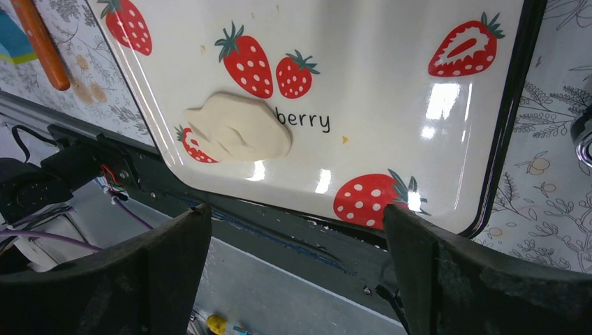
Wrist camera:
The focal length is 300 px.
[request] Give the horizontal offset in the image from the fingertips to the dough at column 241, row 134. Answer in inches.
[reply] It's 2.3 in to the left.
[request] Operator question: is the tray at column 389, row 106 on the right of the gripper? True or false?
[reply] true
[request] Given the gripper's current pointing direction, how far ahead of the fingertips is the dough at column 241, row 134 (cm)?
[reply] The dough at column 241, row 134 is 14.3 cm ahead.
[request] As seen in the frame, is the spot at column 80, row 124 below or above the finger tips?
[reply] The spot at column 80, row 124 appears above the finger tips in the frame.
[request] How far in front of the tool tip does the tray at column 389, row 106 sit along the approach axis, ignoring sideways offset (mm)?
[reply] Estimated 95 mm.
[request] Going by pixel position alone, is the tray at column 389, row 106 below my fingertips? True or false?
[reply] False.
